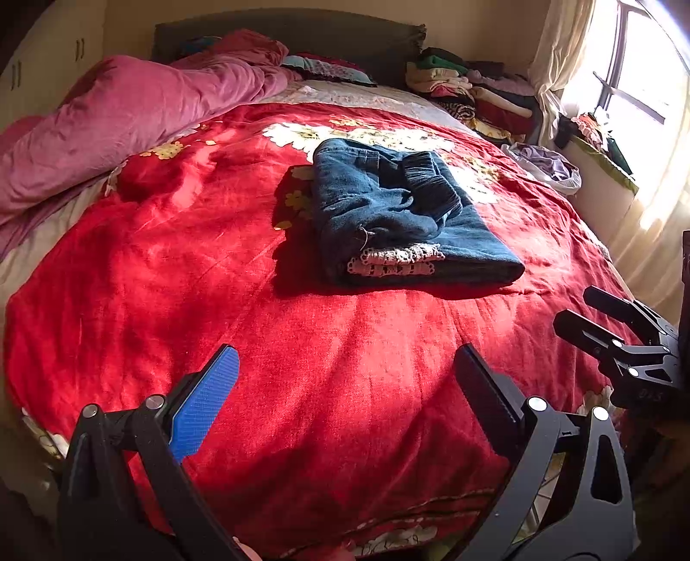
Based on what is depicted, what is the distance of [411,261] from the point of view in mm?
188

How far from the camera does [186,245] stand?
7.62 inches

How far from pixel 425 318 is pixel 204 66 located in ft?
3.305

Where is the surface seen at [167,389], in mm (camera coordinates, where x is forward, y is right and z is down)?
(124, -107, 69)

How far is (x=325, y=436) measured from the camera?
4.95 inches

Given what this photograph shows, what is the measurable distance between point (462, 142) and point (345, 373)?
670 millimetres

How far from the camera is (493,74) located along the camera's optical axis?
1.262 m

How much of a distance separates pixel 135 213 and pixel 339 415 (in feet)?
0.895

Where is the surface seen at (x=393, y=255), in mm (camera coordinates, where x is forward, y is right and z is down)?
(183, 35, -14)

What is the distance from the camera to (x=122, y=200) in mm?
235

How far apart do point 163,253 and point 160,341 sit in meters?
0.079

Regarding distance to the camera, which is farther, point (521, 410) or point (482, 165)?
point (482, 165)

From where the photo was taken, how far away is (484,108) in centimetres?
134.0

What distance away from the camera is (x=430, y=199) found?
0.680 feet

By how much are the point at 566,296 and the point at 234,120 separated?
2.265 feet

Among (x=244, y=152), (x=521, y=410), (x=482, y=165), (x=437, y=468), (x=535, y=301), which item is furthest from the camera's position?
(x=482, y=165)

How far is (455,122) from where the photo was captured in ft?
2.936

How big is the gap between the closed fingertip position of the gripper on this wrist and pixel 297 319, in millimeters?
47

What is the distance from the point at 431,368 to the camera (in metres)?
0.163

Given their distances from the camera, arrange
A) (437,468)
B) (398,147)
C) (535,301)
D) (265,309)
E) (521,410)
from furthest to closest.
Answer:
(398,147)
(535,301)
(265,309)
(437,468)
(521,410)

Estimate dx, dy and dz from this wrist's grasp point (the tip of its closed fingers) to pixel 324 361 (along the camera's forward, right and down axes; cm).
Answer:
(2.2, -1.2, 1.7)

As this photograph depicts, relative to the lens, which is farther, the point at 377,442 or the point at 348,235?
the point at 348,235

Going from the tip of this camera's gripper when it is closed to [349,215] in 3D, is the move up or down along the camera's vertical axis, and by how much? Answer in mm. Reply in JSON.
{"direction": "up", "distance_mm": 76}

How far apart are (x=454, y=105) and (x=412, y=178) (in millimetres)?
1604

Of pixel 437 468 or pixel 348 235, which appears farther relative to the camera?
pixel 348 235

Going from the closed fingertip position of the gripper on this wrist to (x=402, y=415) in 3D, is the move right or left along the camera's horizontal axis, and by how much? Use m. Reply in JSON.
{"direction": "right", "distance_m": 0.035}

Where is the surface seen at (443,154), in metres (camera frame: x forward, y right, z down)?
(0.441, 0.187, -0.228)
